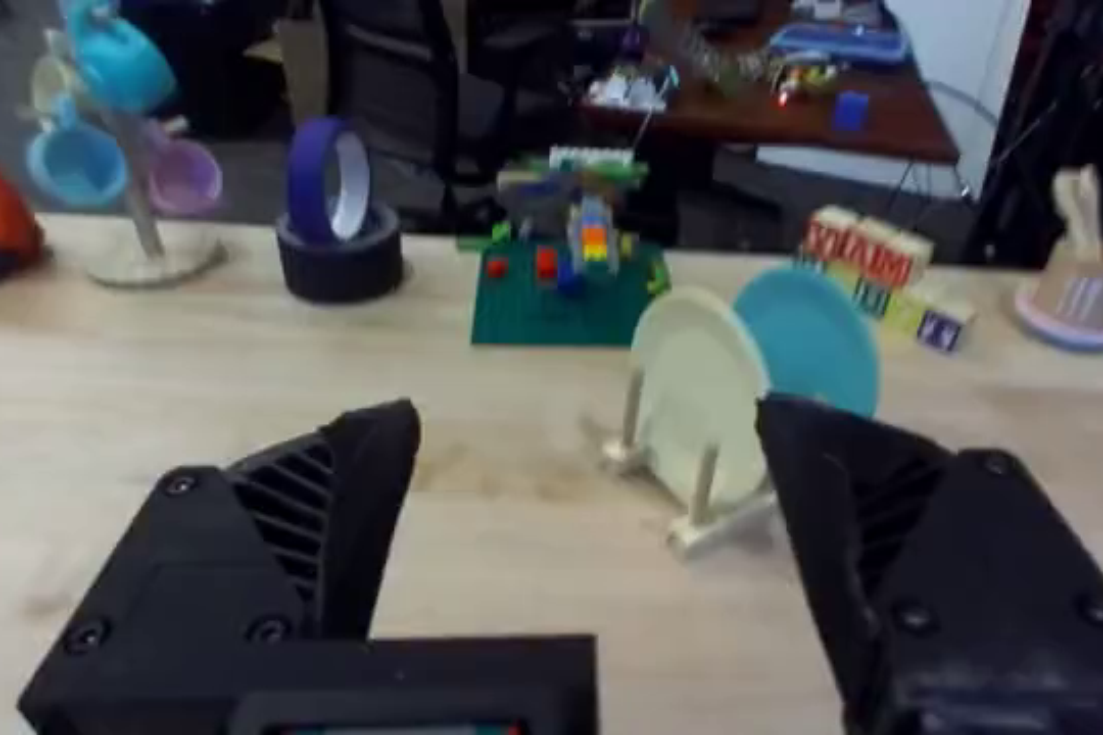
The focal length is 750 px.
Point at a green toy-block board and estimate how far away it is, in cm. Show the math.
Position in the image: (525, 315)
Endpoints: (476, 295), (650, 295)
Span in pixels = 650 - 476 = 174 px
True span: about 13.9 cm
Distance = focal length * true span / span in pixels = 750 * 13.9 / 174 = 59.9 cm
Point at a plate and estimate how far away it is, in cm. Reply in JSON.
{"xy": [699, 360], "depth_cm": 38.7}
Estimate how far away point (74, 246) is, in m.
0.625
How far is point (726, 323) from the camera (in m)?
0.360
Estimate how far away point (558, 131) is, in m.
2.163
